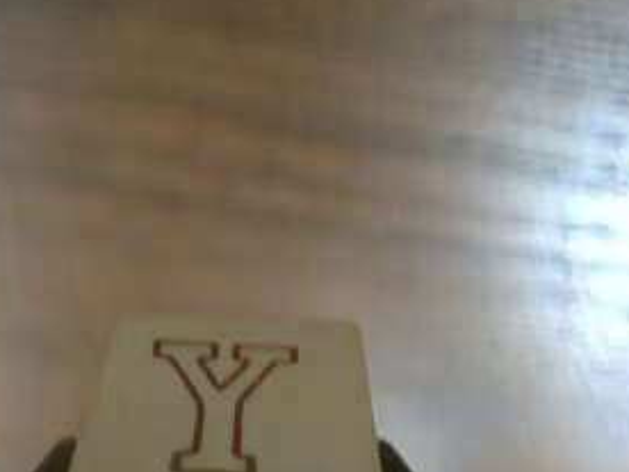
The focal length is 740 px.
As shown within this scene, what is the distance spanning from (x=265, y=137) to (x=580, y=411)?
0.11 metres

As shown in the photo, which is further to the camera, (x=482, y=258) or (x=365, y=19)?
(x=482, y=258)

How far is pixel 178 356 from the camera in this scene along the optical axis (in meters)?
0.09

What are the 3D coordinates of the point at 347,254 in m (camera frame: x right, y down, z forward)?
(0.006, 0.004, 0.158)

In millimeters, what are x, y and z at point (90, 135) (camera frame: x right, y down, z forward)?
(-43, -19, 138)

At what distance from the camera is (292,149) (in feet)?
0.47

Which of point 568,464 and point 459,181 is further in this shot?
point 568,464

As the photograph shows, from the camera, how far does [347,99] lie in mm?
135

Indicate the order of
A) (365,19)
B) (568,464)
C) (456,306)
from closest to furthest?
1. (365,19)
2. (456,306)
3. (568,464)

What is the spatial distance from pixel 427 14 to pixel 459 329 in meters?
0.08

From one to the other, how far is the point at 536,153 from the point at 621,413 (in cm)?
8.4

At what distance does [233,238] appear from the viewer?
15.5cm

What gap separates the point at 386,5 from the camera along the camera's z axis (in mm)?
124

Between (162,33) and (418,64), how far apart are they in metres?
0.04

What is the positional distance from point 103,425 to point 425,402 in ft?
0.40

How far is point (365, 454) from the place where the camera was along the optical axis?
79mm

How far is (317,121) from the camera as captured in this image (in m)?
0.14

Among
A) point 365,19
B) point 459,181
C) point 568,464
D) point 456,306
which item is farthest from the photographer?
point 568,464

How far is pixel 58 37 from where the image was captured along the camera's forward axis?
0.12 m

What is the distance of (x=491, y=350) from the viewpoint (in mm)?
178

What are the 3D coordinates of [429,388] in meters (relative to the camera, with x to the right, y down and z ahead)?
(0.027, 0.037, 0.186)

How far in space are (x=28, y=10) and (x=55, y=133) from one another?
0.082ft
